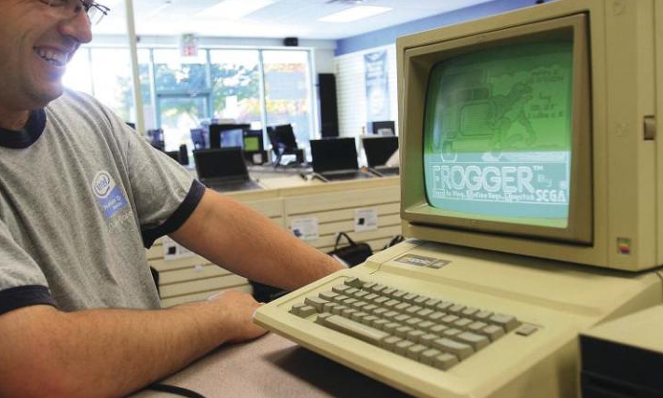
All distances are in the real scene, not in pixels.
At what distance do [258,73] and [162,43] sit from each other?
1784 millimetres

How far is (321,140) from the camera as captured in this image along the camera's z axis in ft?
10.3

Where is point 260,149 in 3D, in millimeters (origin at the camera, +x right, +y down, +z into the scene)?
(-629, -442, 5347)

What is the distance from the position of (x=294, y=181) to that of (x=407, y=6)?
5.74m

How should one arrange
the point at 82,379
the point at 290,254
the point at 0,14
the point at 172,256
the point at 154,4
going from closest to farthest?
the point at 82,379 < the point at 0,14 < the point at 290,254 < the point at 172,256 < the point at 154,4

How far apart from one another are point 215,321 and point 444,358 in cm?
39

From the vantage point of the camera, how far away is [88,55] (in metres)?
9.31

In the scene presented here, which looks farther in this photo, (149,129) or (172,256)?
(149,129)

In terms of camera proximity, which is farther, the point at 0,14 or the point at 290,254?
the point at 290,254

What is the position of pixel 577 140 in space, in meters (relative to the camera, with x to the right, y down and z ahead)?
(0.26, -0.06, 0.62)

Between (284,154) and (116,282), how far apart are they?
574cm

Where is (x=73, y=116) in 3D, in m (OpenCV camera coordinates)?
(-0.47, -0.15, 1.10)

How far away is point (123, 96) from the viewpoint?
9.73m

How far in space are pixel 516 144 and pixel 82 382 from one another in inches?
22.9

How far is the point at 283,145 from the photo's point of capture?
6.73m

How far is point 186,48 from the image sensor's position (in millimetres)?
9465

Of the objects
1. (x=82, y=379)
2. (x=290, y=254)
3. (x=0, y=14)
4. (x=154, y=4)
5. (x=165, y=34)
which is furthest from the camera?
(x=165, y=34)

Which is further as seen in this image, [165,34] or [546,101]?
[165,34]

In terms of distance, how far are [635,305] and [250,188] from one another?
227 cm

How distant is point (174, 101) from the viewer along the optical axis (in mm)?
10040

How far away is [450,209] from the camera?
2.76ft

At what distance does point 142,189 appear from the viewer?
3.70ft

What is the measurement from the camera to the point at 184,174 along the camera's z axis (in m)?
1.16
